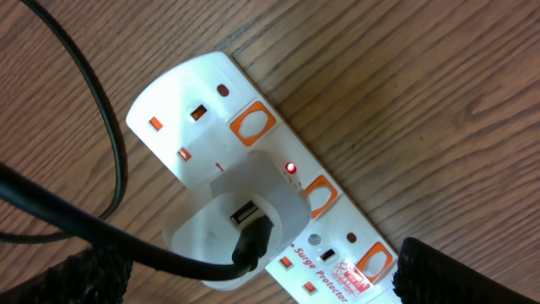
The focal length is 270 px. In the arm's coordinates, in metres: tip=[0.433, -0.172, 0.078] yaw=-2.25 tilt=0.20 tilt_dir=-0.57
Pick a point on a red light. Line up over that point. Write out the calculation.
Red light: pixel (289, 167)
Going straight down, the gripper lands at: (267, 233)
Gap right in the picture ≈ 0.010 m
Gap up in the picture ≈ 0.013 m
Picture right, in the arm's axes = (cos(yaw), sin(yaw)) = (cos(-2.25), sin(-2.25)) = (-0.628, -0.778)
Picture up, in the arm's axes = (-sin(yaw), cos(yaw)) = (0.778, -0.628)
Move = gap right × picture right + gap up × picture up = 0.010 × (-0.628, -0.778) + 0.013 × (0.778, -0.628) = (0.004, -0.016) m
Target = tip + move = (0.433, -0.172) + (0.004, -0.016) = (0.437, -0.188) m
Distance to move = √(0.004² + (-0.016)²) = 0.016 m
Lined up before moving (within 0.02 m)? 0.016 < 0.02, so yes
